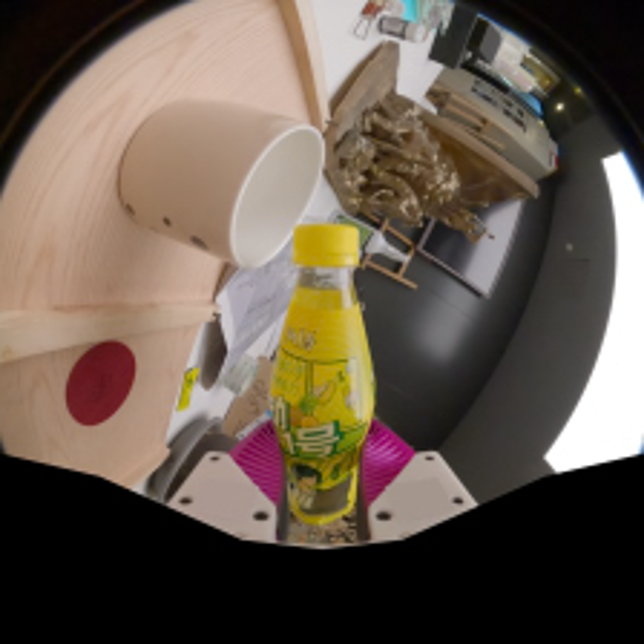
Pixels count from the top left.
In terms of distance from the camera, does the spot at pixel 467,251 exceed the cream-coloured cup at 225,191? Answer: yep
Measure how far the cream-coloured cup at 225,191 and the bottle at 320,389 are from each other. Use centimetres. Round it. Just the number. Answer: 9
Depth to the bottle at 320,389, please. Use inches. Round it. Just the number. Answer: 4
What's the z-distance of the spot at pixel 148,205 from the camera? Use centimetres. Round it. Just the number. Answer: 9
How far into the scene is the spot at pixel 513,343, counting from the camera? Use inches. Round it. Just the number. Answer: 87
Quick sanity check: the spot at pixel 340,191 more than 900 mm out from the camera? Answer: nope
